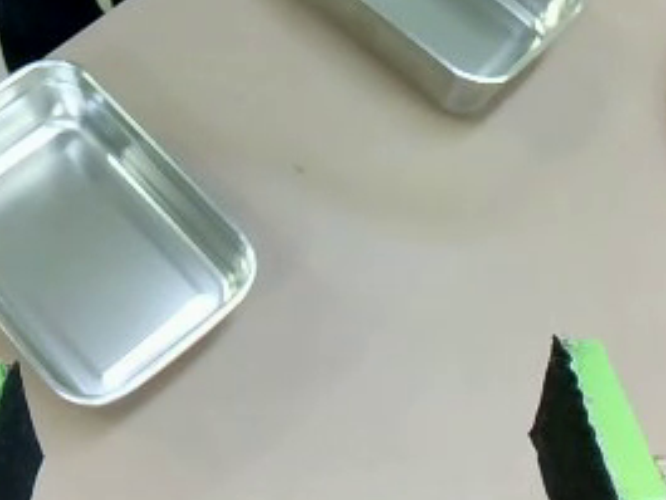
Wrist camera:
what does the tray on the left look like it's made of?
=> it looks like it's made of shiny metal.
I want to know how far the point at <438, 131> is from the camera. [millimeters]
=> 586
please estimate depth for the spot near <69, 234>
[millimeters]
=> 519
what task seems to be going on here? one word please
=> unclear
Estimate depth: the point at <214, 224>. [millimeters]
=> 504
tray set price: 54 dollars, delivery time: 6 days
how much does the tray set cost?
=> the tray set costs 54 dollars.
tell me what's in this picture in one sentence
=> two shiny rectangular metal trays sit on a plain beige surface, with black and green gripper fingers showing at the bottom corners.
